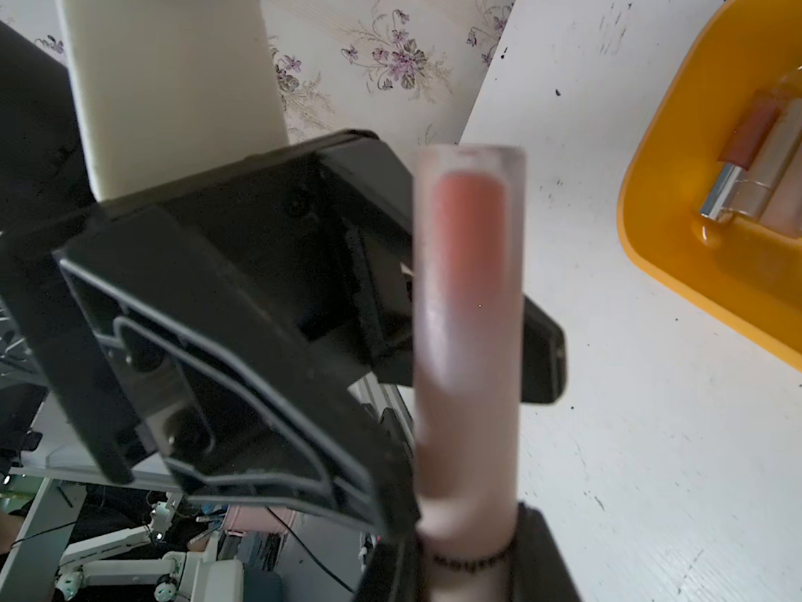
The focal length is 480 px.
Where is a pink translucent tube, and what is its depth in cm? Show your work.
Location: (473, 559)
Edges: (417, 418), (518, 419)
Size in pixels = √((518 - 417)² + (419 - 418)²) = 101 px
Actual size ≈ 1.7 cm
Depth = focal length · actual size / size in pixels = 480 · 1.7 / 101 = 8.1 cm
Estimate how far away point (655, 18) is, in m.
0.416
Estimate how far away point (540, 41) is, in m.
0.590
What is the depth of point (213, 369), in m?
0.097
